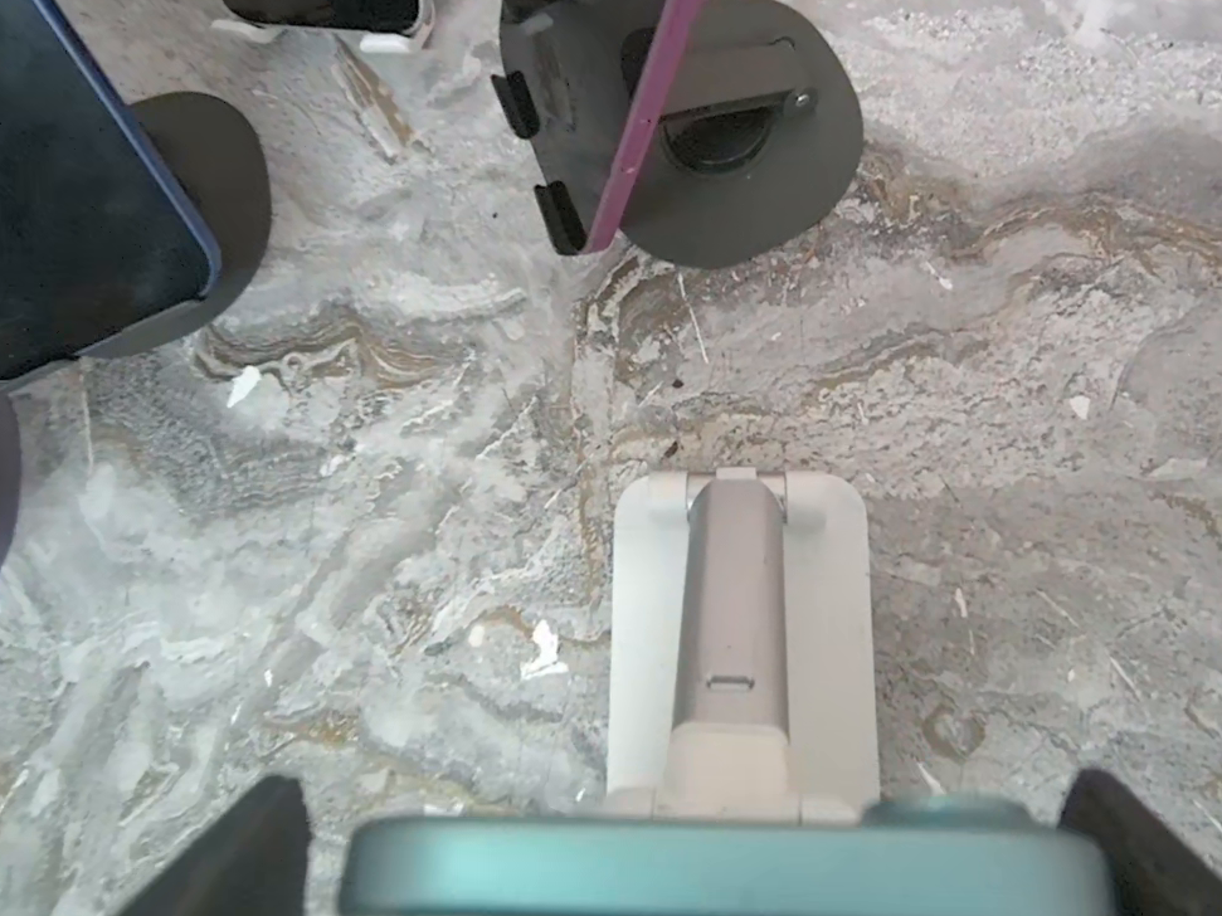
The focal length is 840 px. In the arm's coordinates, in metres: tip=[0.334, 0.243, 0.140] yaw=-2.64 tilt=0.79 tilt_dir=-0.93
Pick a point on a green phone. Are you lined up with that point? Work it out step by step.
Green phone: pixel (728, 886)
Spot straight below the gripper: (670, 821)
Offset right in the image ≈ 0.009 m
Offset up in the image ≈ 0.000 m
Image right, in the arm's axes = (cos(yaw), sin(yaw)) = (cos(-2.64), sin(-2.64)) = (-0.877, -0.481)
Image up, in the arm's axes = (-sin(yaw), cos(yaw)) = (0.481, -0.877)
Move = offset right × image right + offset up × image up = 0.009 × (-0.877, -0.481) + 0.000 × (0.481, -0.877) = (-0.008, -0.004) m
Goal = tip + move = (0.334, 0.243) + (-0.008, -0.004) = (0.326, 0.239) m
Length of the move = √((-0.008)² + (-0.004)²) = 0.009 m
Lined up (within 0.02 m)? 0.009 < 0.02, so yes
